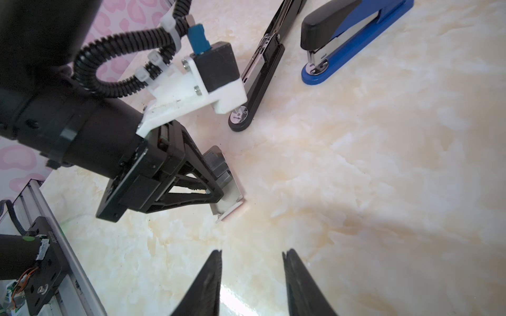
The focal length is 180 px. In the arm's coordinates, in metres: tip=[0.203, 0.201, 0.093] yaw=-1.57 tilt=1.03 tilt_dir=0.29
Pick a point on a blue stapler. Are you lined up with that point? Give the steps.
Blue stapler: pixel (343, 25)
Spot straight below the gripper: (289, 259)
Gap right in the picture ≈ 0.093 m
Gap up in the picture ≈ 0.208 m
Picture right, in the arm's axes = (cos(yaw), sin(yaw)) = (cos(-1.57), sin(-1.57)) = (0.001, -1.000)
Picture up, in the arm's axes = (-sin(yaw), cos(yaw)) = (1.000, 0.001)
Move = gap right × picture right + gap up × picture up = 0.093 × (0.001, -1.000) + 0.208 × (1.000, 0.001) = (0.208, -0.093) m
Target = tip + move = (0.203, 0.201) + (0.208, -0.093) = (0.411, 0.108) m
Length of the move = √(0.208² + (-0.093)²) = 0.228 m
Lined up (within 0.02 m)? 0.228 ≥ 0.02, so no
